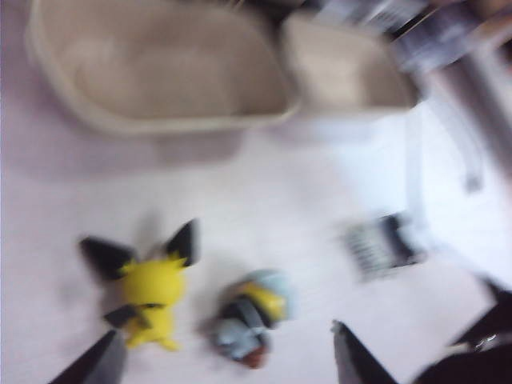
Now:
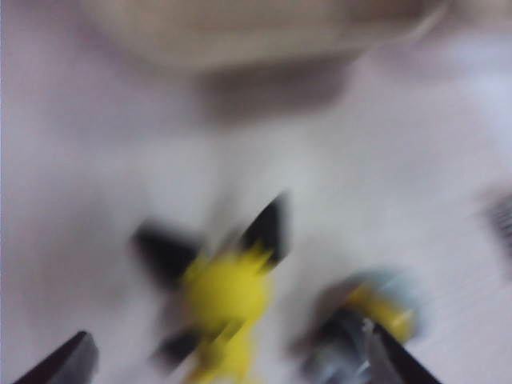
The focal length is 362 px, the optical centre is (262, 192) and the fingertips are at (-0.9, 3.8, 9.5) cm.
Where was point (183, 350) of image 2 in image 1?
[121, 320]
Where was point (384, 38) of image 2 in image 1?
[261, 121]
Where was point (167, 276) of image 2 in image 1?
[106, 272]
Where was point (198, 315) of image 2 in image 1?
[131, 299]
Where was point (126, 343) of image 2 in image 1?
[74, 318]
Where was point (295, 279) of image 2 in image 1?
[204, 279]
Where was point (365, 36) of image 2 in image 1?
[248, 119]
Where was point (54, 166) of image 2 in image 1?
[18, 191]
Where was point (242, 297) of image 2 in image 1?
[165, 288]
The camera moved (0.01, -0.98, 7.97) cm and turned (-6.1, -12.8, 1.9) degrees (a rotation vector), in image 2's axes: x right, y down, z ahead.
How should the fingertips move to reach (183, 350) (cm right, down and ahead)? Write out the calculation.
In image 1: (121, 320)
Lens distortion: small
With the camera's turn undone = (121, 320) rotated by (6.1, 12.8, -1.9) degrees = (214, 275)
Shift in y = 275 - 350 = -75 px
Pixels from centre = 275 - 192 = 83 px
Depth = (focal length · move down - pixels from centre · move ahead) / shift = (362 · (-0.98) - 83 · 7.97) / (-75) = (-354.76 - 661.51) / (-75) = -1016.27 / (-75) = 13.6 cm
Right of the camera = (x - centre x) · depth / focal length = (183 - 262) · 13.6 / 362 = -3.0 cm
Down from the camera = (y - centre y) · depth / focal length = (350 - 192) · 13.6 / 362 = 5.9 cm
From the fingertips = (right, down, depth) - fingertips = (-3.0, 5.9, 13.6) - (-0.9, 3.8, 9.5) = (-2.1, 2.1, 4.1) cm
Would the fingertips close on that exact spot? no
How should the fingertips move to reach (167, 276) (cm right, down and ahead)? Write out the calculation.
In image 1: (106, 272)
Lens distortion: small
With the camera's turn undone = (106, 272) rotated by (6.1, 12.8, -1.9) degrees = (199, 232)
Shift in y = 232 - 276 = -44 px
Pixels from centre = 232 - 192 = 40 px
Depth = (focal length · move down - pixels from centre · move ahead) / shift = (362 · (-0.98) - 40 · 7.97) / (-44) = (-354.76 - 318.8) / (-44) = -673.56 / (-44) = 15.3 cm
Right of the camera = (x - centre x) · depth / focal length = (167 - 262) · 15.3 / 362 = -4.0 cm
Down from the camera = (y - centre y) · depth / focal length = (276 - 192) · 15.3 / 362 = 3.6 cm
From the fingertips = (right, down, depth) - fingertips = (-4.0, 3.6, 15.3) - (-0.9, 3.8, 9.5) = (-3.1, -0.2, 5.8) cm
Would the fingertips close on that exact spot? no
